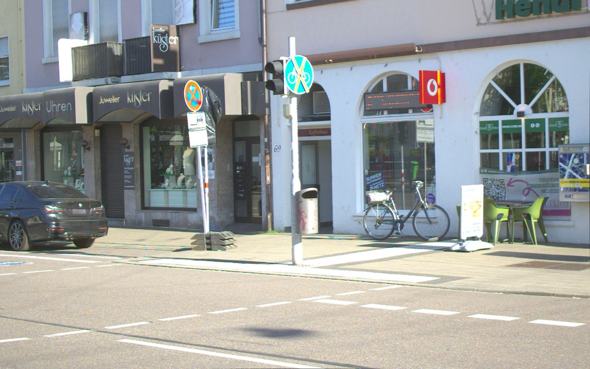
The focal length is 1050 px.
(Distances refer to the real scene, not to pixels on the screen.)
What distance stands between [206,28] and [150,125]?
341 cm

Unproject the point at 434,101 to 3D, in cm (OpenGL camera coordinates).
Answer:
(287, 160, -2133)

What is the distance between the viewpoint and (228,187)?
25797mm

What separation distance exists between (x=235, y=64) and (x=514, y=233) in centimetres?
850

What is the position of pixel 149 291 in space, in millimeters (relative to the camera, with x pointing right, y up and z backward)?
(-1783, -1364, -13086)

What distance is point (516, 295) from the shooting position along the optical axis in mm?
12216

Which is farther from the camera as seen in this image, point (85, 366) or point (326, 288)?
point (326, 288)

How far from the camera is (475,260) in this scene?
16.2 meters

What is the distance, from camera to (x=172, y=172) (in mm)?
27988

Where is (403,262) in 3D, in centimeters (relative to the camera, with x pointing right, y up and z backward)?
(167, -122, -1590)

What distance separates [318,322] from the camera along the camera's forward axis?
10.3 meters

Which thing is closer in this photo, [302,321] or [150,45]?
[302,321]

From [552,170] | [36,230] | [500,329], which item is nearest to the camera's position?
[500,329]

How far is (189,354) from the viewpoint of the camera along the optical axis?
8.57m

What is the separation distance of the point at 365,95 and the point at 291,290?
10.3 metres

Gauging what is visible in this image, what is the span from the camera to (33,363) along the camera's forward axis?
826cm

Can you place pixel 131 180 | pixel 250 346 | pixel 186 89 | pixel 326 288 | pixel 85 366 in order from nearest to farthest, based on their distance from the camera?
pixel 85 366 < pixel 250 346 < pixel 326 288 < pixel 186 89 < pixel 131 180

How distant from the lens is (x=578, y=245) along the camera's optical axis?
59.3ft

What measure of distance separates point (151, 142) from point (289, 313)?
17599mm

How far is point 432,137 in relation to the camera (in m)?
25.3

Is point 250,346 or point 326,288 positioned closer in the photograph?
point 250,346

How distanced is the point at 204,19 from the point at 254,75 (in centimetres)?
275

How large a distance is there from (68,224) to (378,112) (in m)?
6.91
